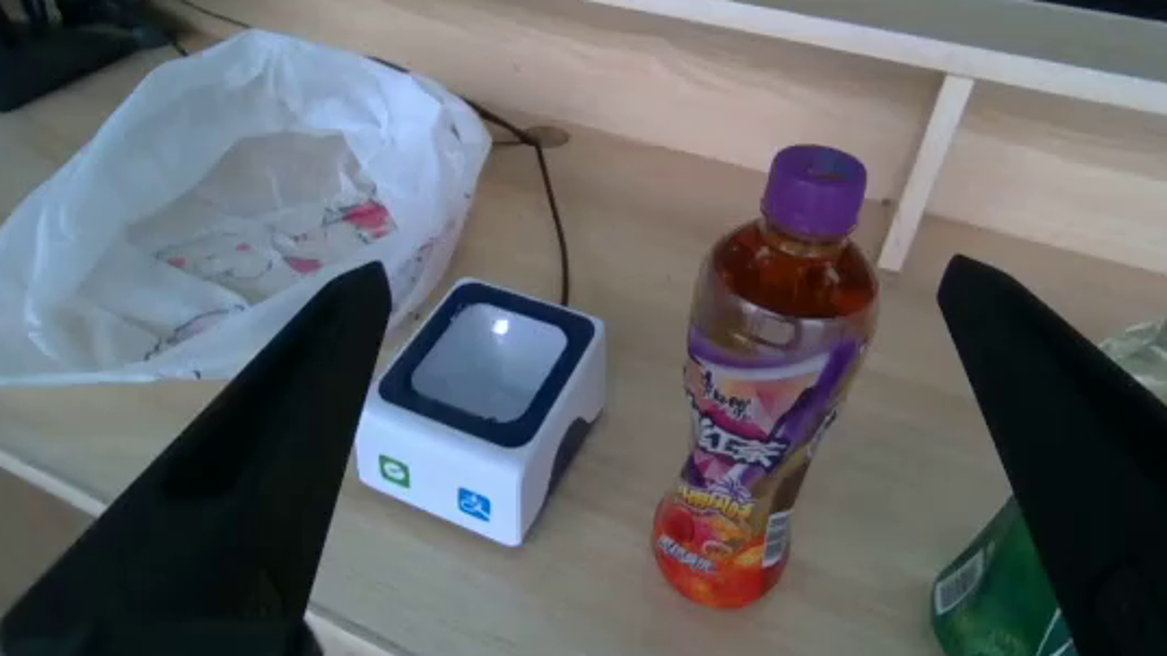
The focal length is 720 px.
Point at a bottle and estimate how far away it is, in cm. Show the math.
Location: (782, 319)
Opposite edges: (687, 360), (843, 391)
Size in pixels = √((843 − 687)² + (391 − 360)²) = 159 px
Actual size ≈ 5.3 cm
Distance from the camera = focal length × actual size / size in pixels = 720 × 5.3 / 159 = 24.0 cm
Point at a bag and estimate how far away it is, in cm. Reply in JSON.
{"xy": [279, 166], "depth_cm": 60.4}
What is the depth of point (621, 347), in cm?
46.7
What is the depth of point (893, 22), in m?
0.464
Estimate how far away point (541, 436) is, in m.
0.327
